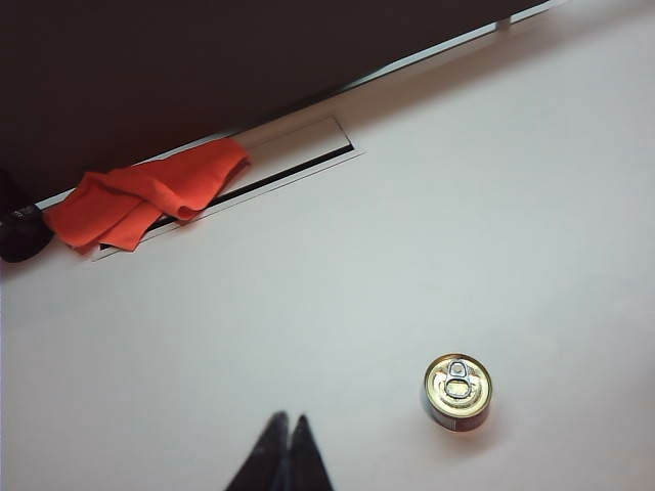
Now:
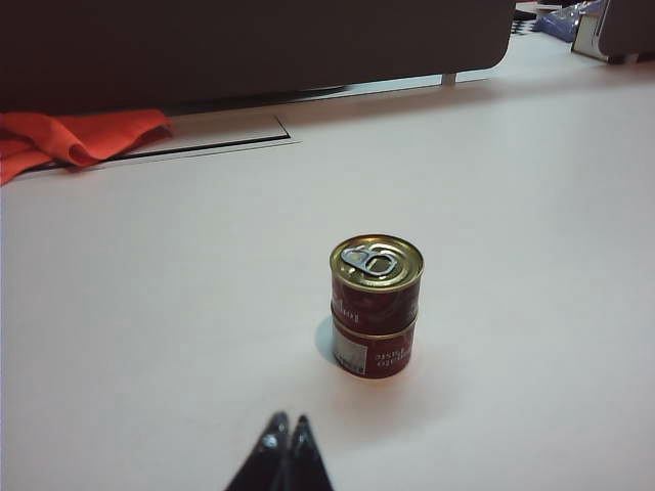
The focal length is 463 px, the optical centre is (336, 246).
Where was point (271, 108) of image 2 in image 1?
[329, 105]
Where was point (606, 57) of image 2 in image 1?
out of view
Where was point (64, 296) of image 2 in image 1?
[222, 367]
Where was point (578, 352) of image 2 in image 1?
[625, 393]
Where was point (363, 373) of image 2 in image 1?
[453, 430]
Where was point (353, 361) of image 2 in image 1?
[446, 423]
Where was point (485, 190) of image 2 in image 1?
[547, 200]
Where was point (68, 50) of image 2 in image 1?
[145, 109]
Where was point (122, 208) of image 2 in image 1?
[234, 265]
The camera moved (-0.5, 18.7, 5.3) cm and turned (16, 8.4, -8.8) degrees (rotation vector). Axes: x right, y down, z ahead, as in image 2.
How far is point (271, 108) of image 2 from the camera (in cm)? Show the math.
Match in image 1: (329, 105)
Lens distortion: small
Corrected for the turn = (329, 105) rotated by (-16, -8.4, 8.8) degrees = (273, 233)
Shift in y = 233 − 108 = 125 px
Pixels from centre = 233 − 246 = -13 px
Depth = (focal length × move down − pixels from centre × move ahead) / shift = (463 × 18.7 − (-13) × 5.3) / 125 = (8658.1 − (-68.9)) / 125 = 8727 / 125 = 69.8 cm
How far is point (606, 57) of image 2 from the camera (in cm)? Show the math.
Match in image 1: out of view, so can't triangulate
Estimated depth ≈ 90.6 cm
